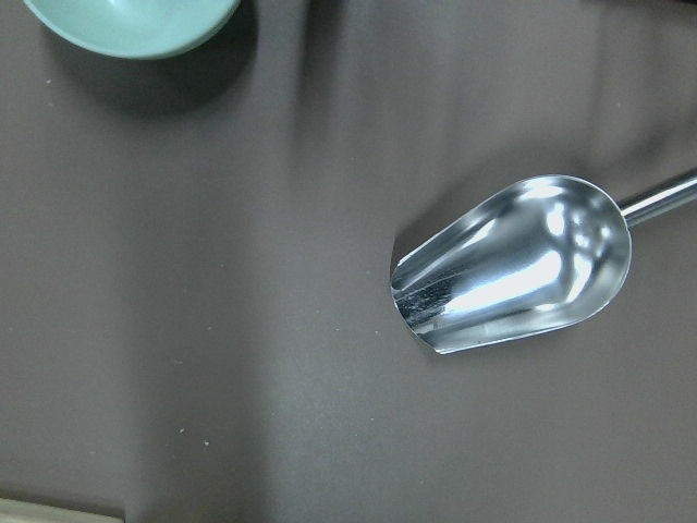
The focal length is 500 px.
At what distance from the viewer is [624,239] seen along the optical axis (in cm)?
30.3

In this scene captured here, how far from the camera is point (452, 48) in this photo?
0.330m

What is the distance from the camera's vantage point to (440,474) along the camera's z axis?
369 millimetres

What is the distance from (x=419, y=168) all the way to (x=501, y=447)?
0.211 meters

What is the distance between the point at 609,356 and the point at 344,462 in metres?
0.206

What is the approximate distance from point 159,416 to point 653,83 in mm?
409

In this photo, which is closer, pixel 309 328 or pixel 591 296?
pixel 591 296

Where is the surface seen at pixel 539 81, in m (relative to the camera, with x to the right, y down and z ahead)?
(0.126, -0.119, 0.335)

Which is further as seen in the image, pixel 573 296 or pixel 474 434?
pixel 474 434

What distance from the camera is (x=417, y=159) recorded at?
338mm

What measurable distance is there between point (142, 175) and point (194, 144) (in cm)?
4.0

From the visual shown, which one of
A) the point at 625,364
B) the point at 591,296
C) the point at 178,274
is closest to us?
the point at 591,296

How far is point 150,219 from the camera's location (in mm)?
336

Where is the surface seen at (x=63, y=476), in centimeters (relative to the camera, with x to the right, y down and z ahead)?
(-20.3, 15.4, 35.6)

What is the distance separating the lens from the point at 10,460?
353 mm

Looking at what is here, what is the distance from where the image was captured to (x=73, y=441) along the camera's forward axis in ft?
1.158

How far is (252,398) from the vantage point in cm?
35.5

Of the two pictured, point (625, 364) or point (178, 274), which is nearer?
point (178, 274)

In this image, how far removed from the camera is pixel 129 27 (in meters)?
0.306

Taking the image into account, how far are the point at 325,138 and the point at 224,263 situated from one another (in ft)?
0.352

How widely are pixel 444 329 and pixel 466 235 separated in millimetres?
65

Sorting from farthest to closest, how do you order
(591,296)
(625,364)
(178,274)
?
(625,364), (178,274), (591,296)

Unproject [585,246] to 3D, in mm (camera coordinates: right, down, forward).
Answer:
(150, -8, 321)
